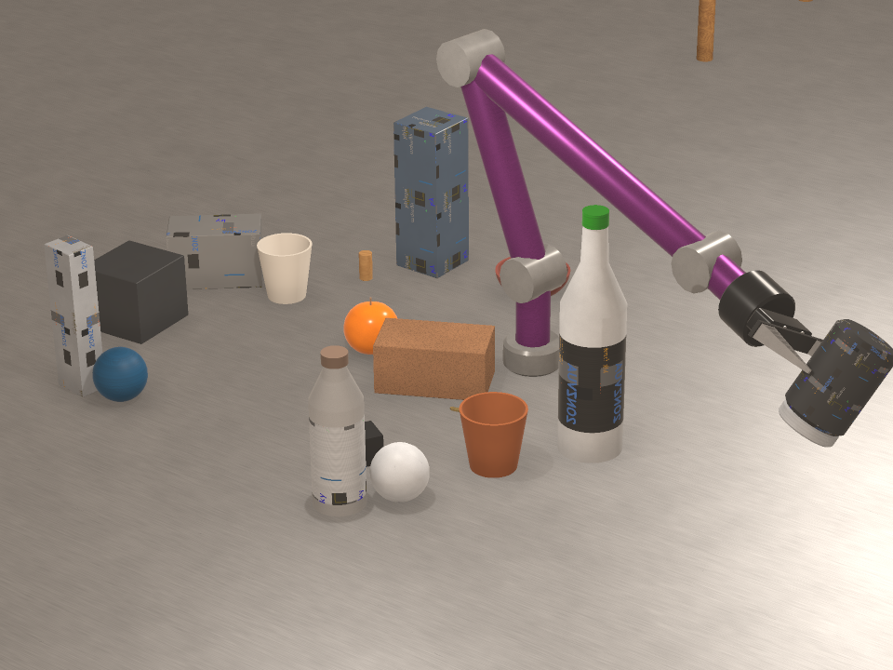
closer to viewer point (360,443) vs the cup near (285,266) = Point (360,443)
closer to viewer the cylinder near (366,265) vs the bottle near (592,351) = The bottle
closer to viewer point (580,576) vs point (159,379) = Point (580,576)
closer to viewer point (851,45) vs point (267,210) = Point (267,210)
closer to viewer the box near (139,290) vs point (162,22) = The box near (139,290)
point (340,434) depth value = 2.34 meters
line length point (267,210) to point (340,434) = 0.85 meters
